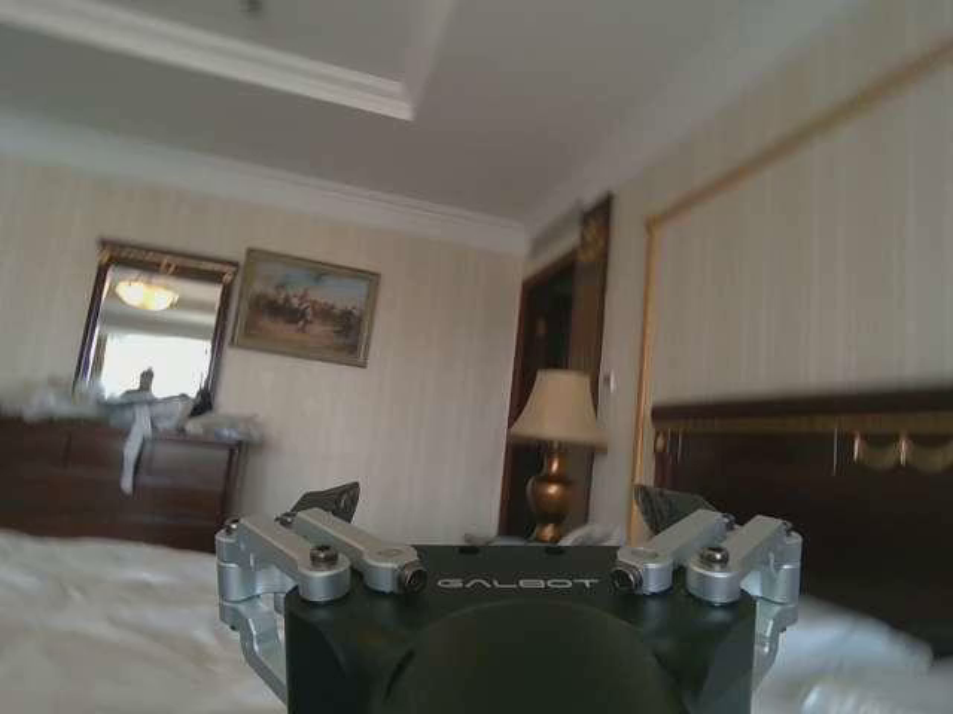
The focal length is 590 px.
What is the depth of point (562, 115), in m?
2.688
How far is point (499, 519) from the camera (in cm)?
374.4
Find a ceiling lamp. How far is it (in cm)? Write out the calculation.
Pixel: (146, 296)
Edge pixels: (115, 288), (174, 302)
Apparent size = sqrt((174 - 115)^2 + (302 - 288)^2) = 61 px
Physical size: about 31.9 cm
Distance = focal length * physical size / apparent size = 590 * 31.9 / 61 = 308.5 cm
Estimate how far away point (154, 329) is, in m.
3.269
